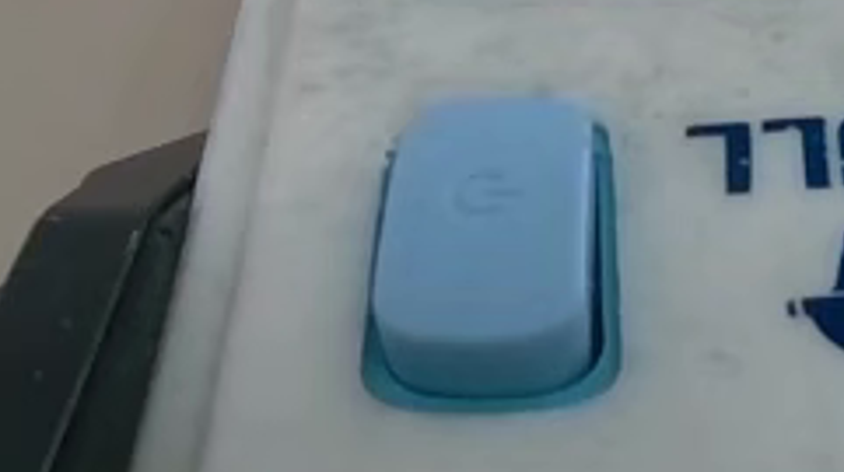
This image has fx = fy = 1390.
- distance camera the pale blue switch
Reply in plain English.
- I'd estimate 6 cm.
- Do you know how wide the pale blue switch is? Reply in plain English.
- I'd put it at 1 cm.
